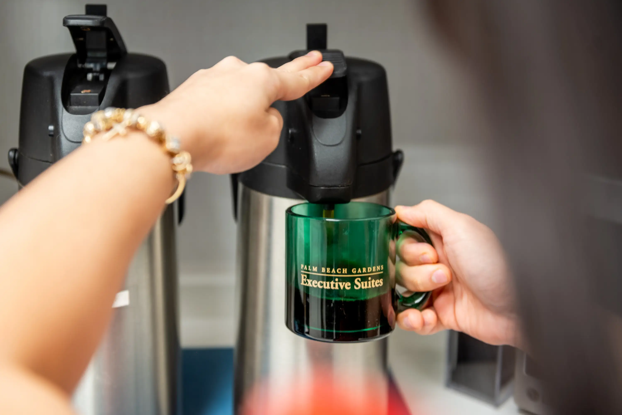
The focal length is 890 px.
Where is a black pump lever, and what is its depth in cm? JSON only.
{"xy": [95, 38], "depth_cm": 74.2}
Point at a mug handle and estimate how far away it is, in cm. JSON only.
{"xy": [419, 237], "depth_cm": 71.7}
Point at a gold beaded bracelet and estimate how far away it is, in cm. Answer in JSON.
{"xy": [147, 126], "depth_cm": 55.4}
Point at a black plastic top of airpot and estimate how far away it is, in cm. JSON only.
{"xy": [332, 134], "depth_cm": 68.4}
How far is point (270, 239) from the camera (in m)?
0.79
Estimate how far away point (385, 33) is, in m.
0.95
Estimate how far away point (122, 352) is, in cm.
77.5
